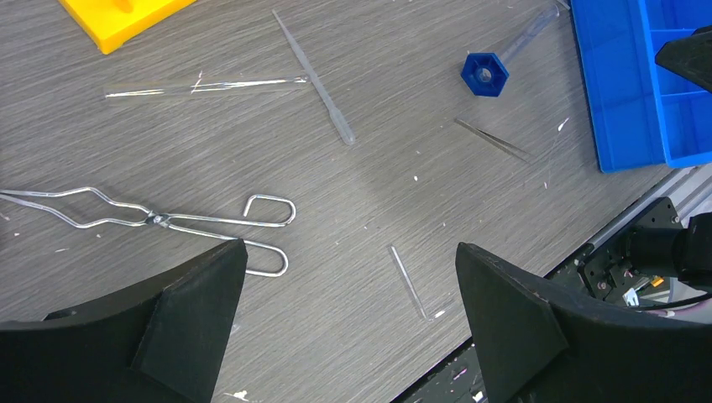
Is the spot at pixel column 565, row 123 less than 70 cm away from where the picture was taken? (Y/N)
Y
Depth order question: does the spot at pixel column 154, row 190 come after the spot at pixel column 487, row 147 going away from the camera? (Y/N)
N
Could you estimate how far the spot at pixel column 325, row 107 is from the camera?
37.6 cm
Now find how far the spot at pixel column 219, row 274 is from the spot at pixel column 154, row 190.
24.4 cm
between the spot at pixel column 220, row 164 and the spot at pixel column 219, row 274 which is further from camera
the spot at pixel column 220, row 164
Can you tell how far the spot at pixel column 395, row 359 is from the camera?
38.3 cm
